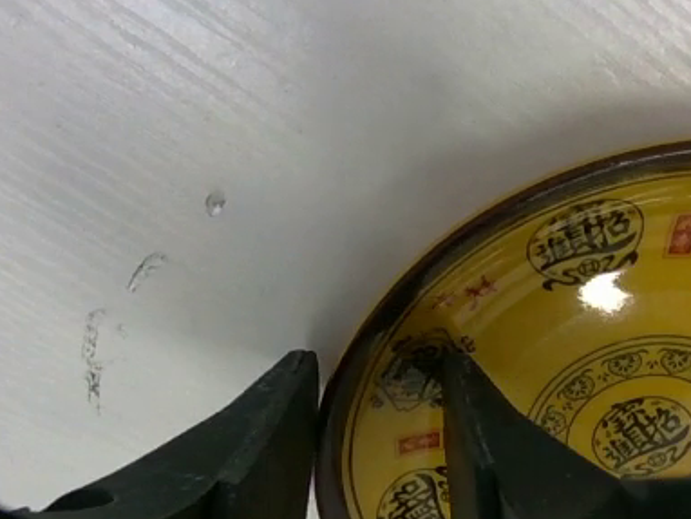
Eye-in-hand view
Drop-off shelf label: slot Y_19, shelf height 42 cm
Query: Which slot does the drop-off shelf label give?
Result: Slot Y_19
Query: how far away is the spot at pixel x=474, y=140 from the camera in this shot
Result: About 129 mm
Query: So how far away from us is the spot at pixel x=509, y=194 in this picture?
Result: About 132 mm
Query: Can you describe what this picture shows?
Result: A black two-fingered gripper is at the rim of a shiny yellow dish with a dark edge and Chinese-style designs, on a pale, scuffed surface.
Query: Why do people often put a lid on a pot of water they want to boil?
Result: The lid traps heat, so the water boils sooner.
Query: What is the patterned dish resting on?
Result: A pale, scuffed surface
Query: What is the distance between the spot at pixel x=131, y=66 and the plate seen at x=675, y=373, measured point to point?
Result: About 119 mm
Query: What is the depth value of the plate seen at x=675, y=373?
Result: About 136 mm
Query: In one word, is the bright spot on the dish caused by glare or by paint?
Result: Glare
